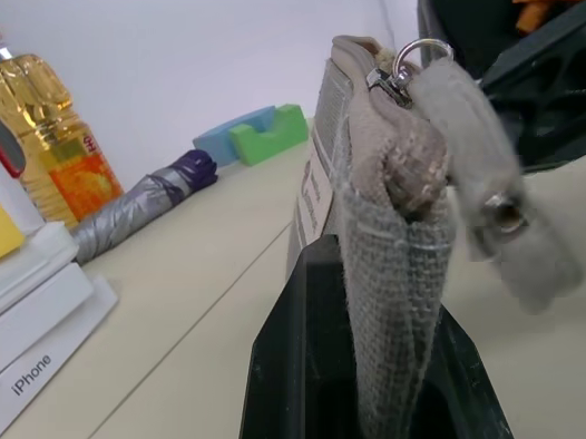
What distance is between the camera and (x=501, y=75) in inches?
3.82

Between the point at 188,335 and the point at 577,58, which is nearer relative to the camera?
the point at 577,58

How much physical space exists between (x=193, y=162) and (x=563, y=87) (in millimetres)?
528

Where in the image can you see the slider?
(482, 153)

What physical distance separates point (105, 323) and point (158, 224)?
0.19 m

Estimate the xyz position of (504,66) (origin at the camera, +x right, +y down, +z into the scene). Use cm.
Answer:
(4.8, -3.5, 9.8)

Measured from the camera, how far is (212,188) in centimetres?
59.0

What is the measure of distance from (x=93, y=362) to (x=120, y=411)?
7.7 centimetres

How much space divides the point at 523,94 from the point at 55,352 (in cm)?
33.7

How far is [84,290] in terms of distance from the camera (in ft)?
1.14

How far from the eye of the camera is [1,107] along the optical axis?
1.716 ft

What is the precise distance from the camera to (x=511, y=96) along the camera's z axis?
0.320ft

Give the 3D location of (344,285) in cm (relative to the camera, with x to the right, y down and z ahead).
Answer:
(0.8, 1.0, 6.8)

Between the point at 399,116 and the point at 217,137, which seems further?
the point at 217,137

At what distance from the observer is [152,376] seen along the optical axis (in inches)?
10.35

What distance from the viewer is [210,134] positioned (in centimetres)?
66.1

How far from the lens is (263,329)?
0.223ft

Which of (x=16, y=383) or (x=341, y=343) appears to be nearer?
(x=341, y=343)
